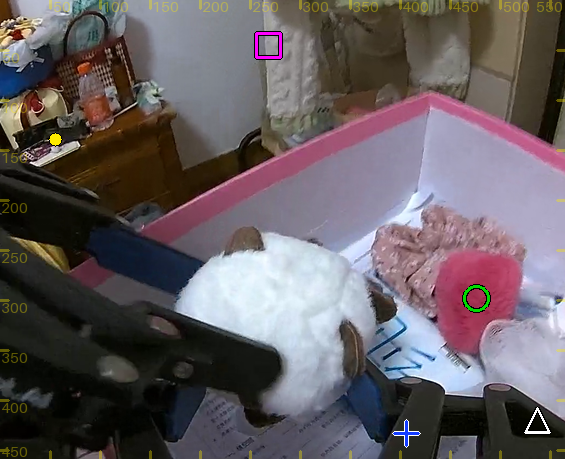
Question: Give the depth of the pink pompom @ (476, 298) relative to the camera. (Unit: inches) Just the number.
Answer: 8.0

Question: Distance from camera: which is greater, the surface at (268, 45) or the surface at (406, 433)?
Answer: surface at (268, 45)

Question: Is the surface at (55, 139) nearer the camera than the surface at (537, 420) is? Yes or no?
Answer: No

